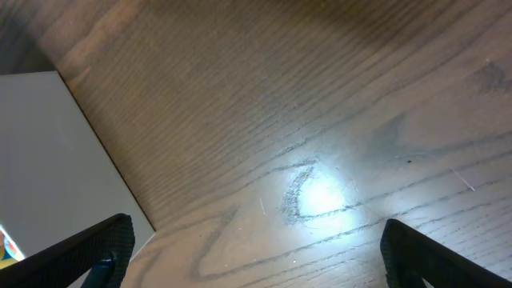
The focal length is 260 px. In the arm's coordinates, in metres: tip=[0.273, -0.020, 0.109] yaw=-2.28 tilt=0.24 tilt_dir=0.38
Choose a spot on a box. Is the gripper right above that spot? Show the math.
Box: at (48, 160)
Where the gripper would land: (287, 139)
Offset right in the picture ≈ -0.182 m
Offset up in the picture ≈ -0.015 m
Picture right, in the arm's axes = (cos(yaw), sin(yaw)) = (cos(-2.28), sin(-2.28)) = (-0.651, -0.759)
Picture up, in the arm's axes = (-sin(yaw), cos(yaw)) = (0.759, -0.651)
Move = offset right × picture right + offset up × picture up = -0.182 × (-0.651, -0.759) + (-0.015) × (0.759, -0.651) = (0.107, 0.148) m
New position = tip + move = (0.273, -0.020) + (0.107, 0.148) = (0.380, 0.128) m
Distance to move = √(0.107² + 0.148²) = 0.183 m
Lined up (within 0.02 m)? 0.183 ≥ 0.02, so no
